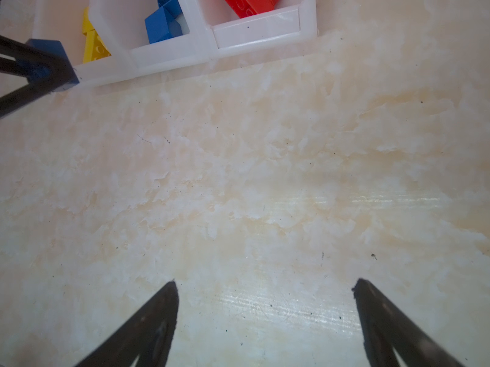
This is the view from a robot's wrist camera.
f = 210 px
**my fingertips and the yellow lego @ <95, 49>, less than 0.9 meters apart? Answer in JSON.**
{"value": true}

